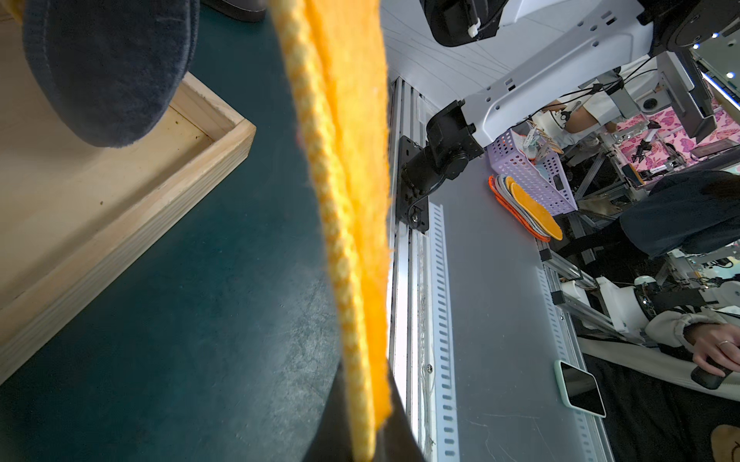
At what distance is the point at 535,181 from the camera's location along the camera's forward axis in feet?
2.384

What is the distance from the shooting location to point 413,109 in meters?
0.613

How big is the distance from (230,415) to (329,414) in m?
0.217

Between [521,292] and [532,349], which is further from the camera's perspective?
[521,292]

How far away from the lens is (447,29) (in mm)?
233

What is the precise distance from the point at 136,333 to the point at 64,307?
4.9cm

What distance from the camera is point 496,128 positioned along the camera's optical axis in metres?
0.377

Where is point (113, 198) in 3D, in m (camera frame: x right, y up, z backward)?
(-0.225, 0.020, -0.230)

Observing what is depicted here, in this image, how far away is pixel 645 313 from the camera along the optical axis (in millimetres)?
719

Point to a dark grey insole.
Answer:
(108, 67)

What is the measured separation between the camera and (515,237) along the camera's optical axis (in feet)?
2.117

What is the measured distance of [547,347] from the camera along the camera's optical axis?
53.4cm

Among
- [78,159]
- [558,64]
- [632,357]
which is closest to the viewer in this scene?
[78,159]

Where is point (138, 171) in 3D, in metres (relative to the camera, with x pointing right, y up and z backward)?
(-0.219, 0.047, -0.249)

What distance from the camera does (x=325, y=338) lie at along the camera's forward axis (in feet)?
0.955

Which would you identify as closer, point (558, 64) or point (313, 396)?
point (313, 396)

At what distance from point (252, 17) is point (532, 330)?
0.739 m

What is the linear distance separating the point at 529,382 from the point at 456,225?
0.942 ft
